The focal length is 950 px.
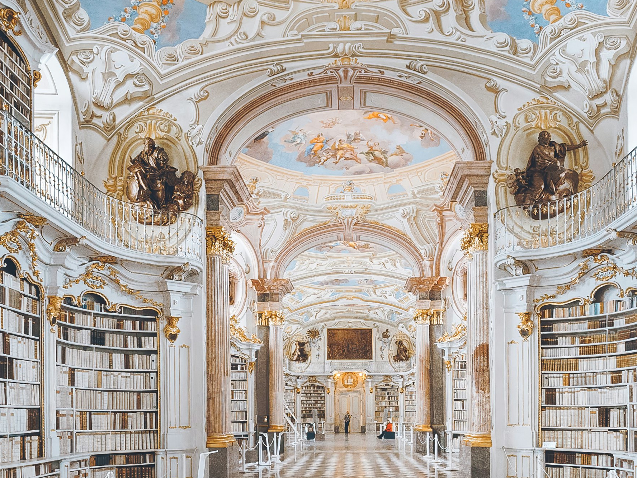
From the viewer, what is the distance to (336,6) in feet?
47.6

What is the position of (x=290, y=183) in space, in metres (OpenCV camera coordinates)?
(-0.72, -1.45, 24.98)

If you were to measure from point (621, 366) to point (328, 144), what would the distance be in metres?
10.9

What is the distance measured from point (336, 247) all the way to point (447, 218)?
839cm

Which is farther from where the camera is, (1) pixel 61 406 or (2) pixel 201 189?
(2) pixel 201 189

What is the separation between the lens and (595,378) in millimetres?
14251

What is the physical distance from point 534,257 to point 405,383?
3089cm

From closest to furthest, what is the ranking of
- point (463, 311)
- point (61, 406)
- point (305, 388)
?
point (61, 406), point (463, 311), point (305, 388)

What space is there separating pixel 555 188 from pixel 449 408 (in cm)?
939

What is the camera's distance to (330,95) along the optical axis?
1693cm

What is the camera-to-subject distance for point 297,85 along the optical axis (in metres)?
16.6

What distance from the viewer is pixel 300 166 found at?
24.2 metres

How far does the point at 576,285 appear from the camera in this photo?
566 inches

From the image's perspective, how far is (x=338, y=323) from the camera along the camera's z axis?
4589cm

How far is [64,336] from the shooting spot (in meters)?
13.6

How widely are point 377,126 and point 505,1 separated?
768 cm

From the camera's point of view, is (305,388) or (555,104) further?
(305,388)

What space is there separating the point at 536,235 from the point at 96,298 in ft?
22.9

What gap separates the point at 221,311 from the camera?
54.0ft

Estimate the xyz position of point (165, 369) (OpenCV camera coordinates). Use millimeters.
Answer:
(-2457, 2094, 15363)

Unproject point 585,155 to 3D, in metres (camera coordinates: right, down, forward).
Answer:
(4.35, -1.35, 15.35)

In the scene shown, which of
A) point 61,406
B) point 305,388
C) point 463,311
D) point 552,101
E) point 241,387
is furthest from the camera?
point 305,388

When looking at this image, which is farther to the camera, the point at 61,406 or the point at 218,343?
the point at 218,343
